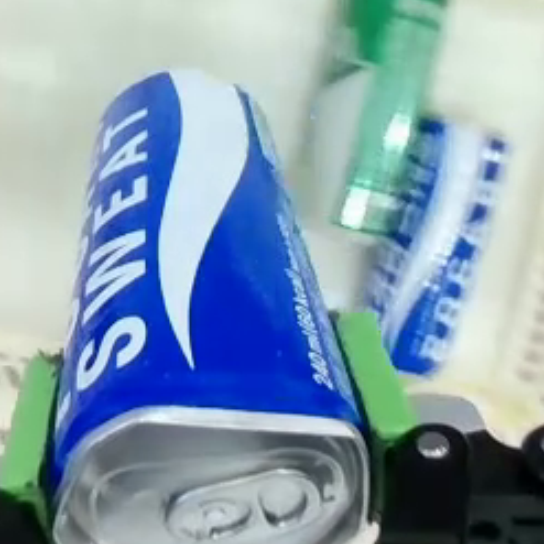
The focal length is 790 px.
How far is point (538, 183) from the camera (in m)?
0.43
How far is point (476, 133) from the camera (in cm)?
37.2
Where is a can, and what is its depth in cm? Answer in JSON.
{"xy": [205, 470], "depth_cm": 10.8}
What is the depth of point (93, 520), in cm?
11.2
